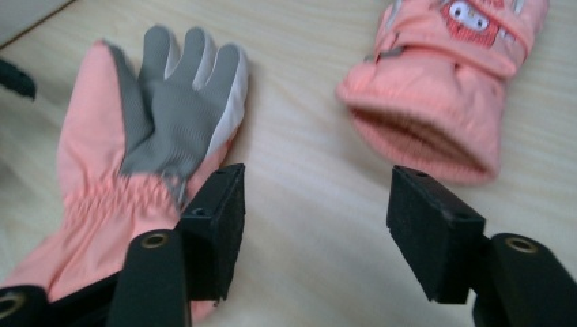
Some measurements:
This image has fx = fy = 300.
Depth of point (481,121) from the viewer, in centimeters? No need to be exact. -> 15 centimeters
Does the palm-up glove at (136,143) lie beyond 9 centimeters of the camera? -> Yes
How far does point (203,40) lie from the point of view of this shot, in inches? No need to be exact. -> 9 inches
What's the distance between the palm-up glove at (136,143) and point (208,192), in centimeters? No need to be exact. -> 12 centimeters
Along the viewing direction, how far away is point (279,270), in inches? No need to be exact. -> 6 inches
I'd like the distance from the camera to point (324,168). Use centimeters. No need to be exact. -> 19 centimeters
